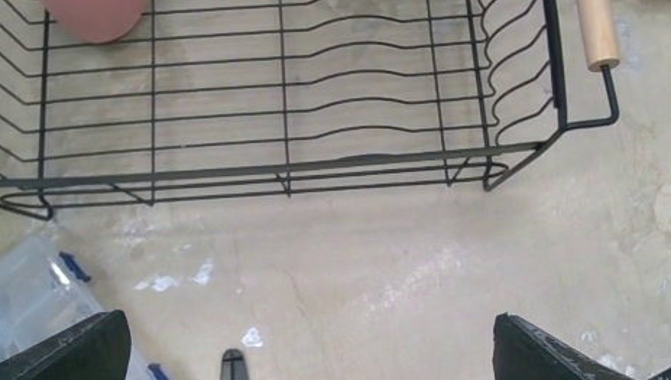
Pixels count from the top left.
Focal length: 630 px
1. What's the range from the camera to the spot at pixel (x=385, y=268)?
The spot at pixel (x=385, y=268) sits about 53.1 cm away.
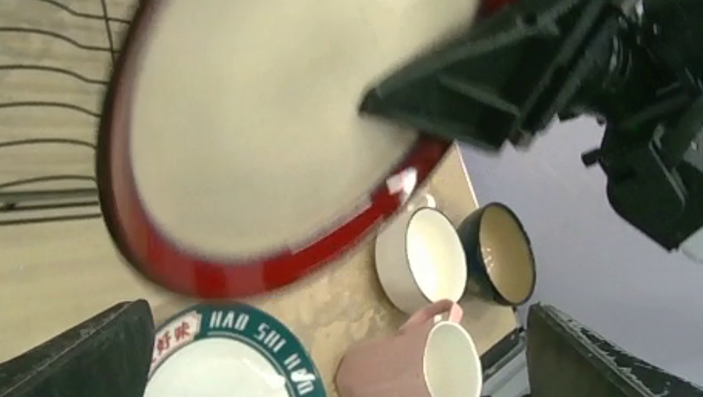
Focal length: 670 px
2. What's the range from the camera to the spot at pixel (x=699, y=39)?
The spot at pixel (x=699, y=39) sits about 33.5 cm away.
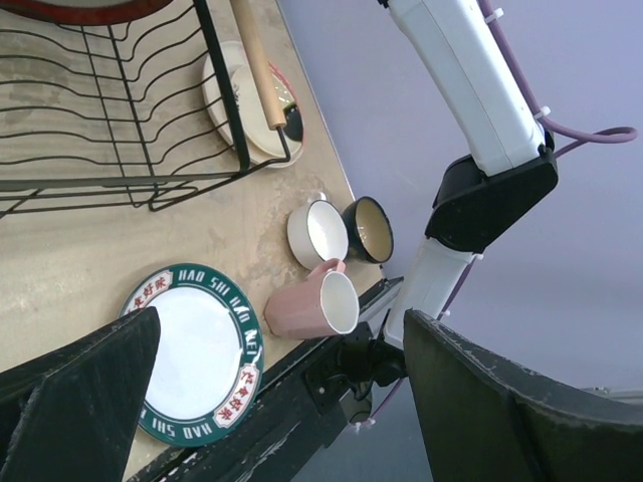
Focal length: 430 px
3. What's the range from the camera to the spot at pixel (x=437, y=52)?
The spot at pixel (x=437, y=52) sits about 36.5 cm away.
